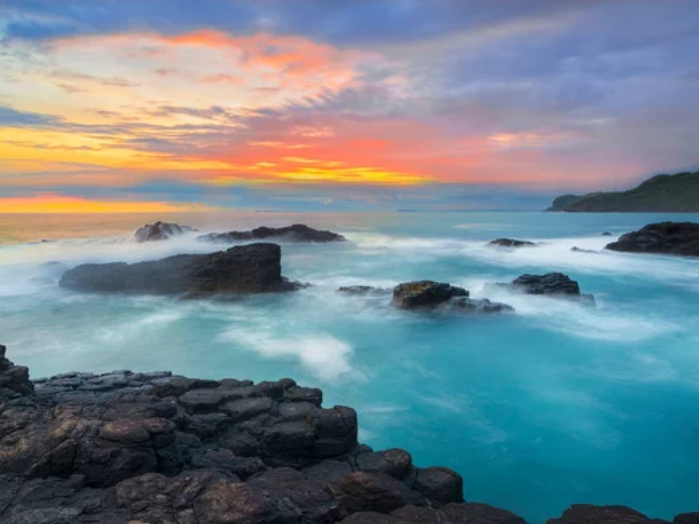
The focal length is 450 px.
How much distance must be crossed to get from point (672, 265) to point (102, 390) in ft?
127

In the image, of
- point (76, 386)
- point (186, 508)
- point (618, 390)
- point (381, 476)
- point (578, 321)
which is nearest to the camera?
point (186, 508)

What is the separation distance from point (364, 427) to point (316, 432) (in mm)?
3864

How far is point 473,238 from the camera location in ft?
217

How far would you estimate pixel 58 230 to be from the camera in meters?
69.9

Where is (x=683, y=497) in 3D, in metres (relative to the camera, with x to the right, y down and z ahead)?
(6.50, 4.59, 8.73)

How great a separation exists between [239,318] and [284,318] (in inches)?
79.1

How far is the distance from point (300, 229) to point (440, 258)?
786 inches

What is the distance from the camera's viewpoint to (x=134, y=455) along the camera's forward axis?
18.8 ft

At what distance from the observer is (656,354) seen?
16.0 metres

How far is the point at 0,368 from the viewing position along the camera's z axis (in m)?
8.81

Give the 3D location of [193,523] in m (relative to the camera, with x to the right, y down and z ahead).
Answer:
(-1.61, 2.69, 4.58)

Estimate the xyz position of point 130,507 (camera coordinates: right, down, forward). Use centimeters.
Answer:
(-239, 268, 486)

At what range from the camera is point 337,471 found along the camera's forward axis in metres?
6.88

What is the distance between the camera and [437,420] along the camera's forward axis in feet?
36.9

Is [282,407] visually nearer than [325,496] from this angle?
No

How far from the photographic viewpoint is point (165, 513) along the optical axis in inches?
185

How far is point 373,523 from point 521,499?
16.8 feet

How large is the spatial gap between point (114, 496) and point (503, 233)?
80754 mm

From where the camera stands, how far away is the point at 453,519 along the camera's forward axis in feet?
17.1

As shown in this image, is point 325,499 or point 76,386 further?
point 76,386

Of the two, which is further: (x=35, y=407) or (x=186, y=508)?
(x=35, y=407)

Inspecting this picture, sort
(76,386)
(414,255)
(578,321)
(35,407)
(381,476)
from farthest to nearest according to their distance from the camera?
(414,255) → (578,321) → (76,386) → (35,407) → (381,476)
